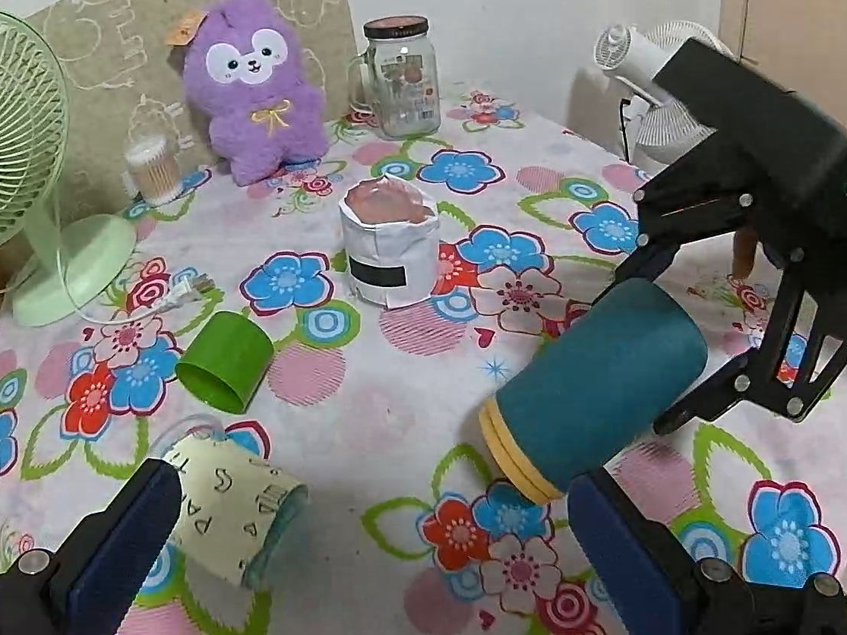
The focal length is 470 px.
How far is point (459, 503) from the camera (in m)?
0.237
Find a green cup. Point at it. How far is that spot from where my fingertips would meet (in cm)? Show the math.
Where the fingertips would meet: at (371, 451), depth ≈ 13.1 cm
Green cup: at (225, 363), depth ≈ 27.1 cm
Ahead = object depth − fingertip depth = 27.1 − 13.1 = 14.0 cm
Right of the fingertips ≈ -8.8 cm
Down from the fingertips ≈ -1.4 cm
Distance = √(ahead² + right² + down²) = √(14.0² + (-8.8)² + (-1.4)²) = 16.6 cm
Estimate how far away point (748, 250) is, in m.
0.189
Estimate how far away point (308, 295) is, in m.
0.365
